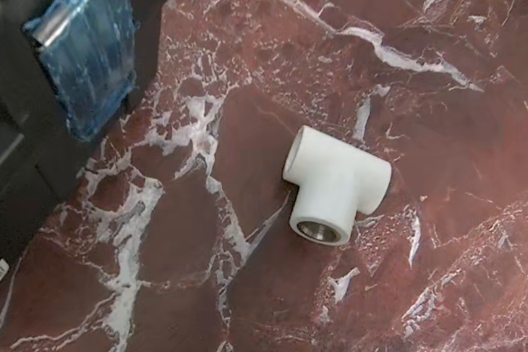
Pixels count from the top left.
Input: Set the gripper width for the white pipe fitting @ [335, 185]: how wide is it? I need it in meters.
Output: Looks like 0.062 m.
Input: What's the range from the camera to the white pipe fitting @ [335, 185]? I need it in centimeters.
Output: Its depth is about 29.5 cm.
